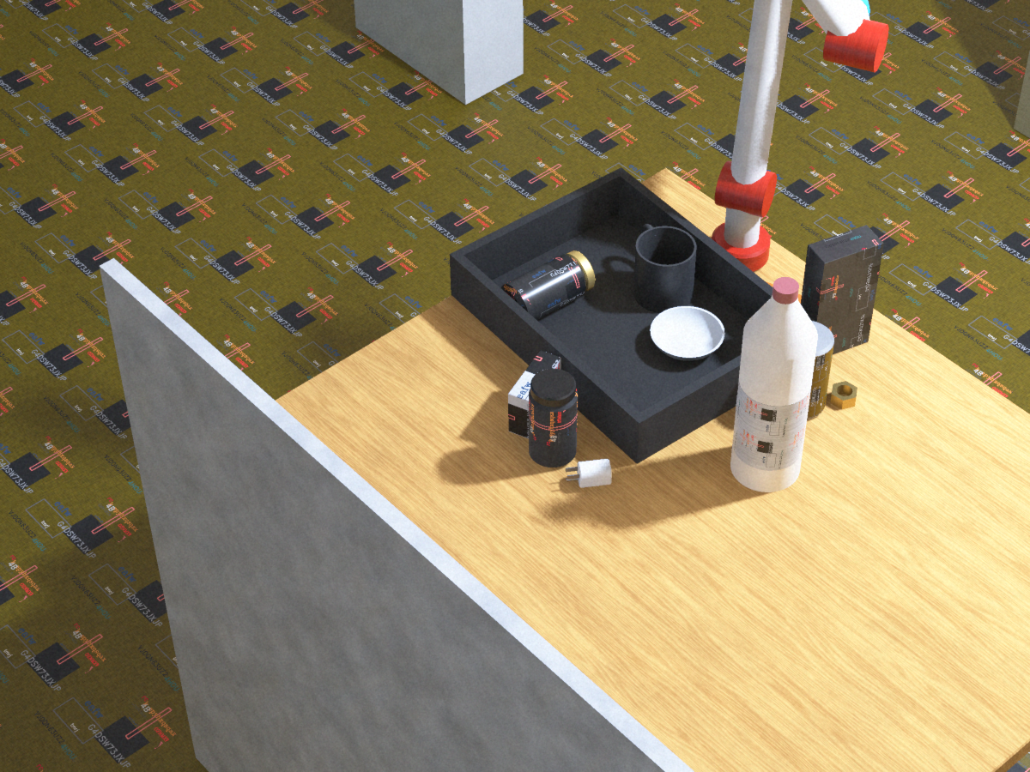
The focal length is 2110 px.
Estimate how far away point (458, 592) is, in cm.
208.9
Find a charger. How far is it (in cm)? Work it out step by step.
Position in the image: (591, 473)
Edge pixels: (567, 476), (611, 471)
Size in pixels = √((611 − 567)² + (476 − 471)²) = 44 px
Actual size ≈ 5.6 cm
Depth = focal length × actual size ÷ size in pixels = 2110 × 5.6 ÷ 44 = 268.5 cm
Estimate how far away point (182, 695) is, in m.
3.19
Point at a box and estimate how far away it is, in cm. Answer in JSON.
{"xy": [843, 285], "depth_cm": 272.3}
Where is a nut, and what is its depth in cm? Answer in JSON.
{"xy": [844, 390], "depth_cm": 275.6}
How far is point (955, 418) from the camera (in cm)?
272.9
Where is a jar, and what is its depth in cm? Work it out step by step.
Position in the image: (553, 418)
Edge pixels: (529, 418), (576, 418)
Size in pixels = 576 − 529 = 47 px
Actual size ≈ 5.9 cm
Depth = focal length × actual size ÷ size in pixels = 2110 × 5.9 ÷ 47 = 264.9 cm
